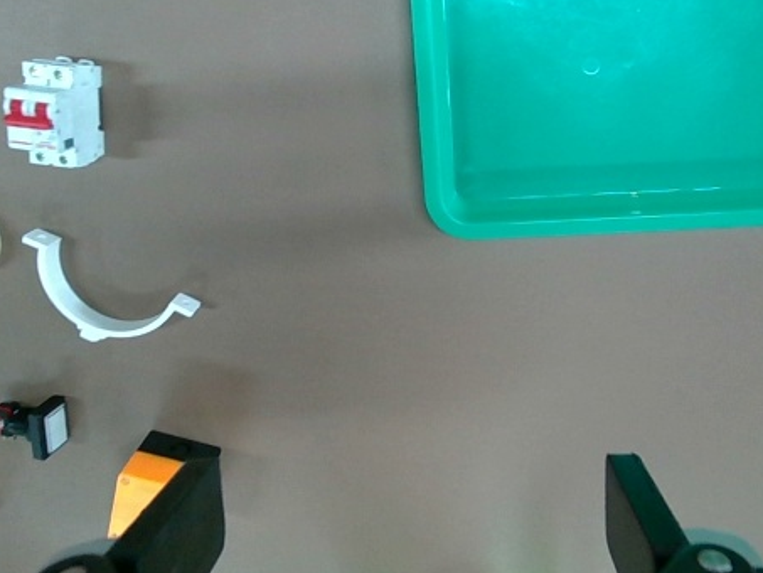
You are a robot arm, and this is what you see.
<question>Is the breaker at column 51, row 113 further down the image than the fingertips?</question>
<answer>no</answer>
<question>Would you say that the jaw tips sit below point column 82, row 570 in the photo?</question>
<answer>no</answer>
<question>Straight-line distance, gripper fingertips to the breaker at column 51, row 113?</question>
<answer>about 44.0 cm</answer>
